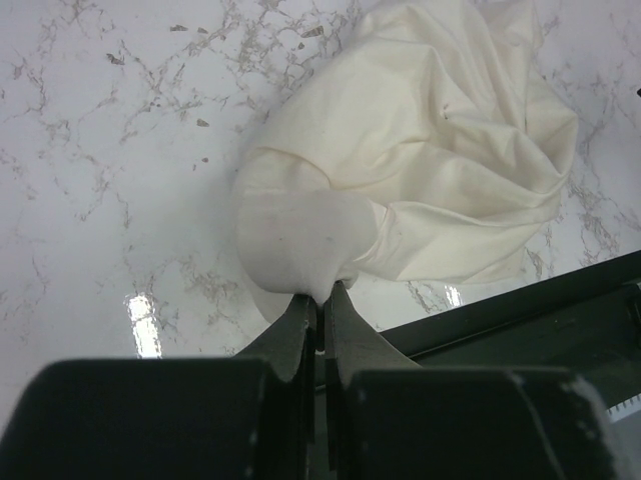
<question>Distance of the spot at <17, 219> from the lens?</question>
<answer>291 mm</answer>
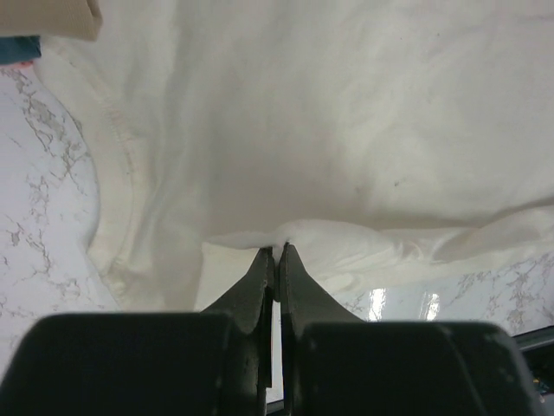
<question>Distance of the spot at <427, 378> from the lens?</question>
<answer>31 mm</answer>
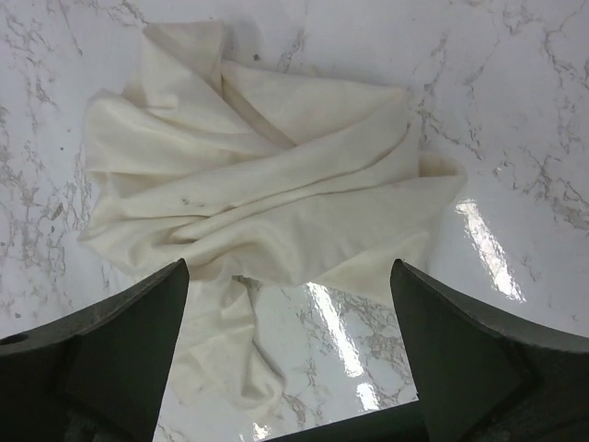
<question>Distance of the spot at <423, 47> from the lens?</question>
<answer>263 mm</answer>
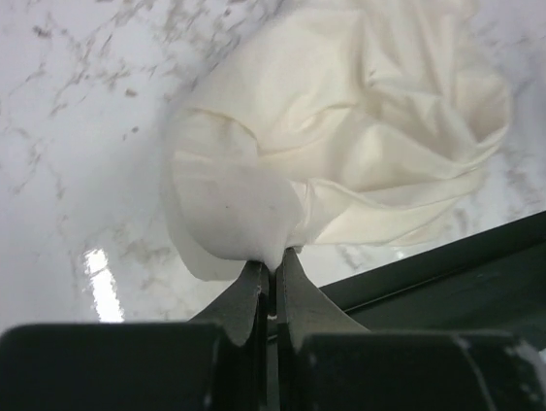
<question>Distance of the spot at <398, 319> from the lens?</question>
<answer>380 mm</answer>
